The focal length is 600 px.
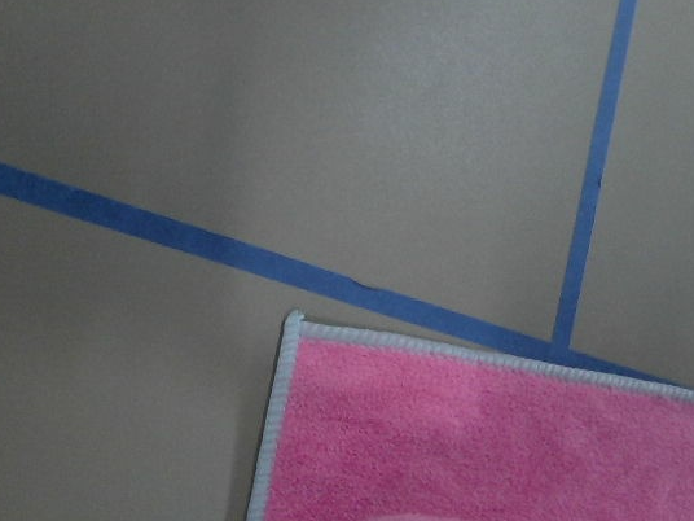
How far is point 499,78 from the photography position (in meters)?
0.266

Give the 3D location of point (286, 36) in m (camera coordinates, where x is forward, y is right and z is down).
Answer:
(0.234, -0.024, -0.087)

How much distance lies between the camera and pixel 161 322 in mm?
215

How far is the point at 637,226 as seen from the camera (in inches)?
11.36

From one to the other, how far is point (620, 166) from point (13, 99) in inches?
10.15

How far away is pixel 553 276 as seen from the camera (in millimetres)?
271

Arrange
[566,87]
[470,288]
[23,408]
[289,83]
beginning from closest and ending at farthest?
[23,408] < [289,83] < [470,288] < [566,87]

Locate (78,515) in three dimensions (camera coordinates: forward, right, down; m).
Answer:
(0.205, -0.092, 0.087)

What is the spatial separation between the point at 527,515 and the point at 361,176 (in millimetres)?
160

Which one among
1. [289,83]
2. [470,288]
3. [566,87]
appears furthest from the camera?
[566,87]

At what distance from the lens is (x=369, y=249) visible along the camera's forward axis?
243mm

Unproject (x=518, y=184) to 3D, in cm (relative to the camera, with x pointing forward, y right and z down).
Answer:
(26.7, 7.6, -3.4)

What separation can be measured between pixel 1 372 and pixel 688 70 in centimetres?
33.3

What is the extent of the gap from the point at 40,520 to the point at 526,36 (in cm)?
27.3

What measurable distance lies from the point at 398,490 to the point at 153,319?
0.117 metres

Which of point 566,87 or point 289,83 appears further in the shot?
point 566,87

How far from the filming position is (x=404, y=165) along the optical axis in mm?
249

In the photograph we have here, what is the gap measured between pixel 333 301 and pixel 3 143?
129 millimetres

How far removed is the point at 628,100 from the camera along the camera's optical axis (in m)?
0.290

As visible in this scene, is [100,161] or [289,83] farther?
[289,83]

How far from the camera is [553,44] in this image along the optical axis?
277 mm

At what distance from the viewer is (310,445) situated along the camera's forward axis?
0.754 feet

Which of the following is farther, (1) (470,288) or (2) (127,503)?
(1) (470,288)
